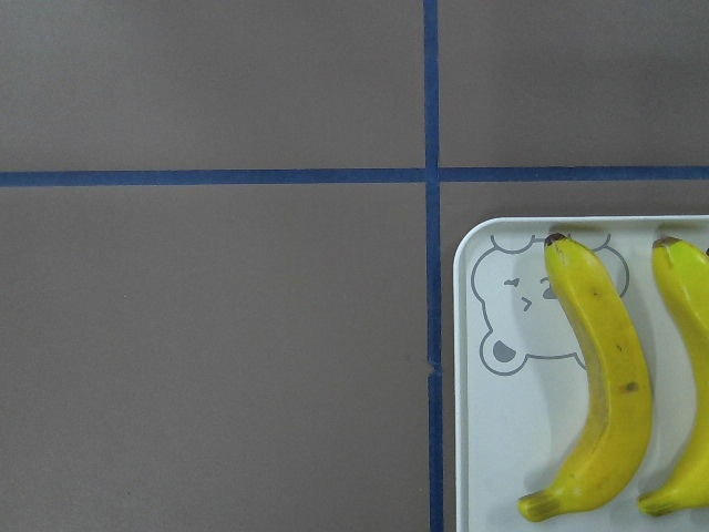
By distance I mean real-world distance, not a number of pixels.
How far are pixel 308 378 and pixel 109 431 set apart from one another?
142 millimetres

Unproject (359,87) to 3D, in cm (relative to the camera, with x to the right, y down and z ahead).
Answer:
(0.3, -12.6, 35.6)

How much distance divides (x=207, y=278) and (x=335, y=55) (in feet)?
0.580

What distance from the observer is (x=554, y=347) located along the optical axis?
0.366 metres

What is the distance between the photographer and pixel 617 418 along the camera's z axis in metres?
0.334

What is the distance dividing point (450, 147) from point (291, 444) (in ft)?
0.772

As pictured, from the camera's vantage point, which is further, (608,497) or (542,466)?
(542,466)

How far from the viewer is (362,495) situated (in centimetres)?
36.3

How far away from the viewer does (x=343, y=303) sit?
1.181ft

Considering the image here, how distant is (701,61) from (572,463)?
29.8 centimetres

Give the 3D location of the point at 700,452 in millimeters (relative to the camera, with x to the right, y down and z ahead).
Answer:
(237, 126, 351)

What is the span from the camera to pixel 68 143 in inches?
13.78

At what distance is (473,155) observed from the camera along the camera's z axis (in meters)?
0.360

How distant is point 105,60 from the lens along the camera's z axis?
13.76 inches

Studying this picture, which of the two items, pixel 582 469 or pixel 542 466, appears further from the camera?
pixel 542 466

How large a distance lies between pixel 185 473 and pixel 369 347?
15.5 cm

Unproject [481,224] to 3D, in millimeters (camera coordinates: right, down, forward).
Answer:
(86, -30, 351)

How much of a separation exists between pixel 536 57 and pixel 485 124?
5.9 cm

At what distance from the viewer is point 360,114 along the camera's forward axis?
0.357 m

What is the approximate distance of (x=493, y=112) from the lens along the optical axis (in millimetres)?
360
